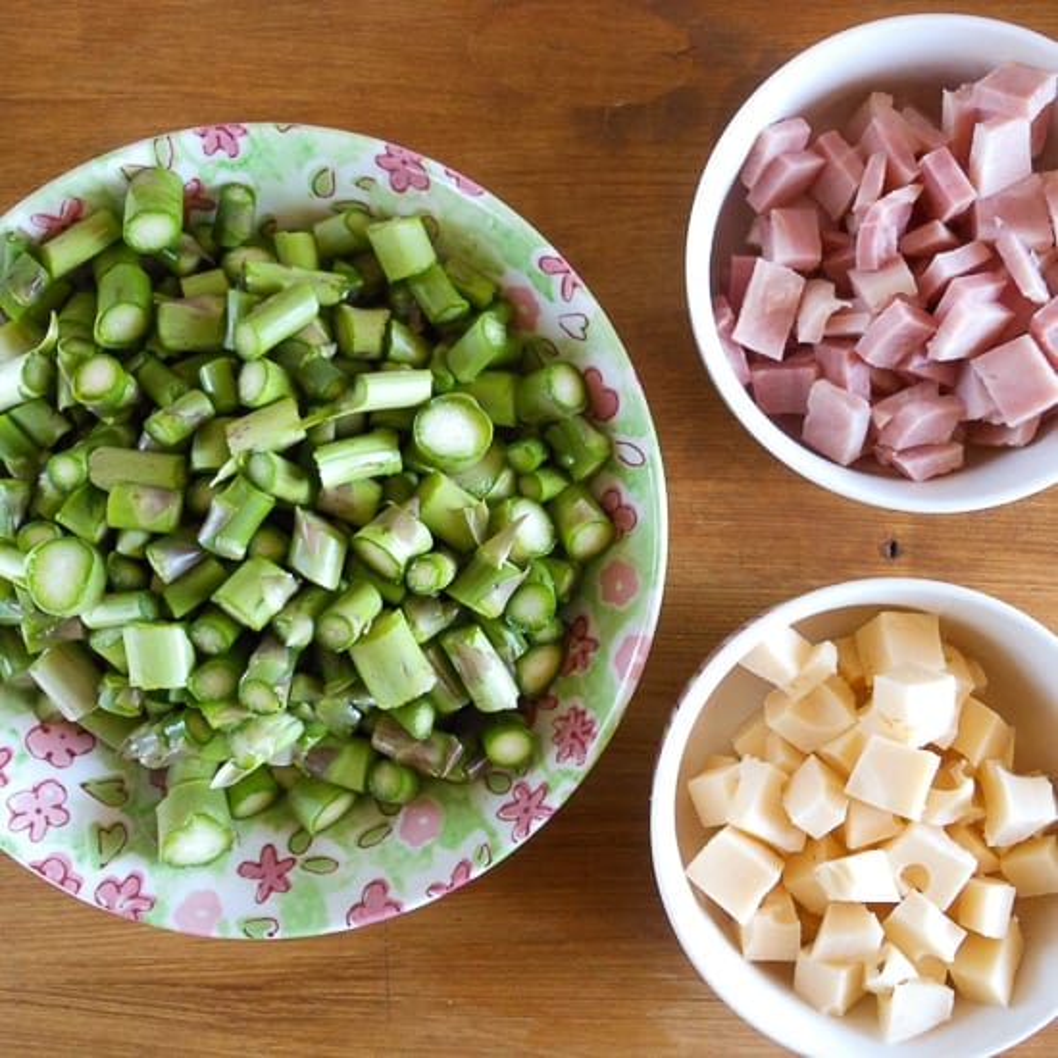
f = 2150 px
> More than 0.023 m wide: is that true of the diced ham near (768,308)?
nope
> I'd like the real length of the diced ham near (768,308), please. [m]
0.020
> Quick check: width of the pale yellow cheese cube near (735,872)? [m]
0.017
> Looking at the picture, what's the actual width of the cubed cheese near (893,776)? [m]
0.018
